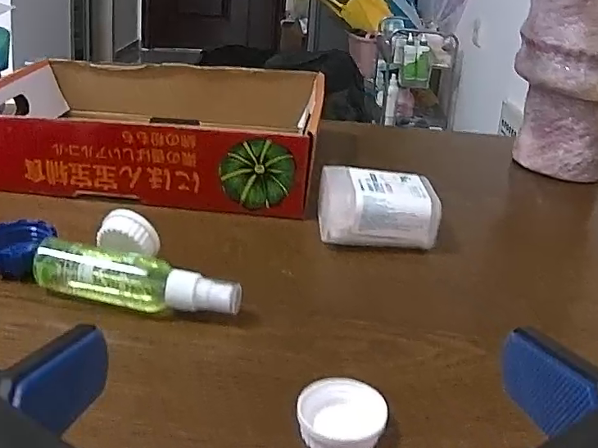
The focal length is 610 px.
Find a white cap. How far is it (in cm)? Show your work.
Position in the image: (339, 414)
Opposite edges: (297, 418), (387, 418)
Apparent span = 387 - 297 = 90 px
Physical span ≈ 4.0 cm
Distance = focal length × physical span / apparent span = 610 × 4.0 / 90 = 27.1 cm
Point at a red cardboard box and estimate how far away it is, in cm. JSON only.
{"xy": [193, 138], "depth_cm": 45.3}
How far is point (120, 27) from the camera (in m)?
4.26
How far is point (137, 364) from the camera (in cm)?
30.4
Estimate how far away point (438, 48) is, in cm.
206.3
